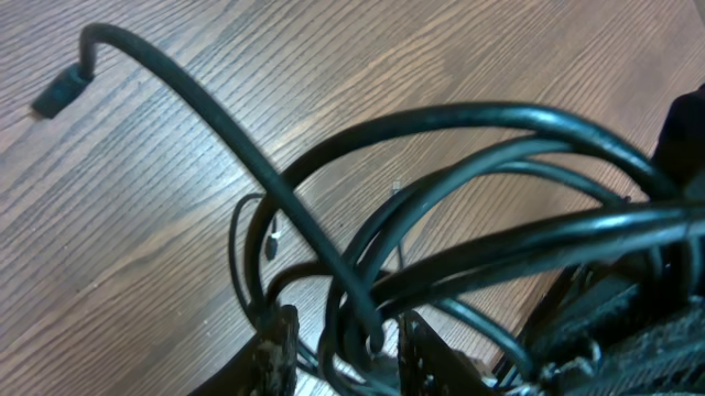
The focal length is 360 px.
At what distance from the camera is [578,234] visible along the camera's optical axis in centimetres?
6.8

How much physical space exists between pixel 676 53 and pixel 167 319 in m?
0.843

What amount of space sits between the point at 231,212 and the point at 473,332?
305mm

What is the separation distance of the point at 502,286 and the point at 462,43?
0.978ft

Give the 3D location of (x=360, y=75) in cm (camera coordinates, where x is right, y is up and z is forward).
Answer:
(0.7, 12.7, 36.9)

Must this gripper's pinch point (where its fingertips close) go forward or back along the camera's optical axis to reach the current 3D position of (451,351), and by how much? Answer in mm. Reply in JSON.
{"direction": "back", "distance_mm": 26}

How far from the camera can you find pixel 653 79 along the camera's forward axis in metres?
0.575

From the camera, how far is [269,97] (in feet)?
1.087

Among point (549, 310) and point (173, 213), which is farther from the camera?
point (549, 310)

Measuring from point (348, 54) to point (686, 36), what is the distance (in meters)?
0.648

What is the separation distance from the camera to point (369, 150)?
1.218 ft

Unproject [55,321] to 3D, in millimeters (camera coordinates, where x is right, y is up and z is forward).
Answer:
(-223, -92, 265)

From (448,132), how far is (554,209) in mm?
197

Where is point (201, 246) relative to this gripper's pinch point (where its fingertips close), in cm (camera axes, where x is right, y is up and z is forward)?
(-13.0, -0.8, 21.1)

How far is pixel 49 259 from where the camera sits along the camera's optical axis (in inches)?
10.39

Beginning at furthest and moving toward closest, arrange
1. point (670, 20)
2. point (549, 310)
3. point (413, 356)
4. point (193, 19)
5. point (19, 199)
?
point (670, 20) → point (549, 310) → point (193, 19) → point (19, 199) → point (413, 356)

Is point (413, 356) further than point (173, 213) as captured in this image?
No

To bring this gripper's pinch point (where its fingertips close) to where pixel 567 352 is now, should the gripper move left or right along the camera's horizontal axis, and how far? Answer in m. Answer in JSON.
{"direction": "right", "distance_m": 0.053}

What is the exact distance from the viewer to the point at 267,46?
0.331 metres

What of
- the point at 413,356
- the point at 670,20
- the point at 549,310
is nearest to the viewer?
the point at 413,356

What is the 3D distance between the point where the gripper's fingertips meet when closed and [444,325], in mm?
344

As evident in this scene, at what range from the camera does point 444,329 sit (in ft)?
1.326

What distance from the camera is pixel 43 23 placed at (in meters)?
0.266

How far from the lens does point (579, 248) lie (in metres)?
0.069

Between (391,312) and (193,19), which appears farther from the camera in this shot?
(193,19)

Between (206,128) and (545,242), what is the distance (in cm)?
29.9

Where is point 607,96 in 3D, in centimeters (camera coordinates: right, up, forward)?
(37.8, 15.3, 52.8)
